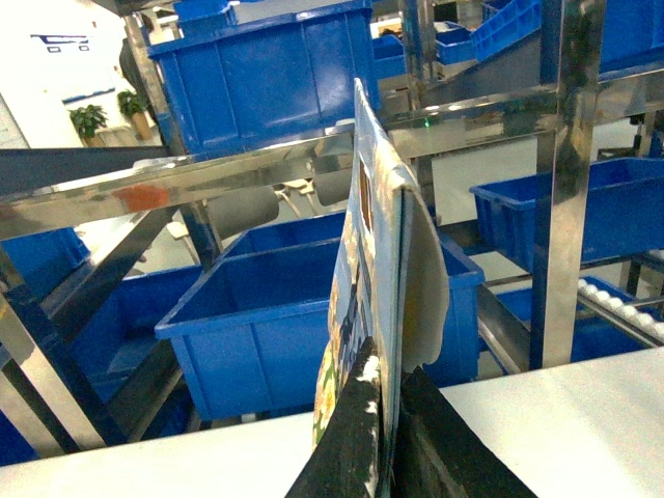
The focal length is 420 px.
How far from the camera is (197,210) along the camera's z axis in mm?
1141

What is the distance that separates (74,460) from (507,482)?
684mm

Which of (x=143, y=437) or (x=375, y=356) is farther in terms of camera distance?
(x=143, y=437)

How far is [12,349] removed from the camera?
49.9 centimetres

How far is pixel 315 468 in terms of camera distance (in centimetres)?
6.2

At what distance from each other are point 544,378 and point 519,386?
35 millimetres

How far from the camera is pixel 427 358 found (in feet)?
0.30

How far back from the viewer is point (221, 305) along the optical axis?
2.760 feet

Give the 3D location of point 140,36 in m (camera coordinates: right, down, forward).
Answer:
(-0.462, -0.514, 0.950)

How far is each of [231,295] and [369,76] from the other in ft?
1.73

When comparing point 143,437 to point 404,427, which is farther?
point 143,437

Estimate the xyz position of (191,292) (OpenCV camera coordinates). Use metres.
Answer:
(-0.271, 0.059, 0.752)

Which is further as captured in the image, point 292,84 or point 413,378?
point 292,84

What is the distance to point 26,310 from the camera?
1.608 feet

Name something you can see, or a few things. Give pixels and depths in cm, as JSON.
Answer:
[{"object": "table", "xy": [581, 410], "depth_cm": 48.4}]

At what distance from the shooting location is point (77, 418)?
56.0 centimetres

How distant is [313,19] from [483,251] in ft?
2.72

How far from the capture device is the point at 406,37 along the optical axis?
97.5cm
